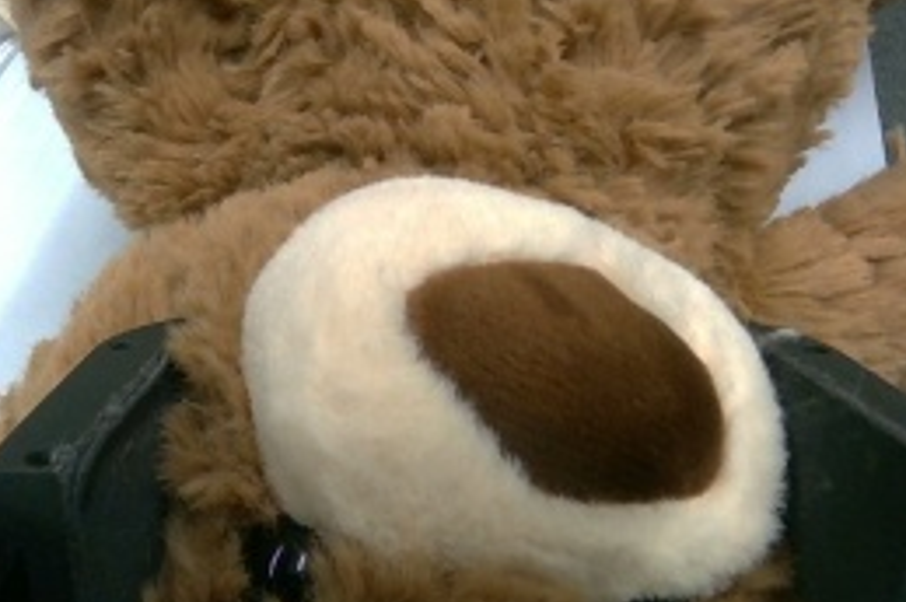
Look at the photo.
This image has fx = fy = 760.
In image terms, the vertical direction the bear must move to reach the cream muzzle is down.
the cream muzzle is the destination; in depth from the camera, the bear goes closer
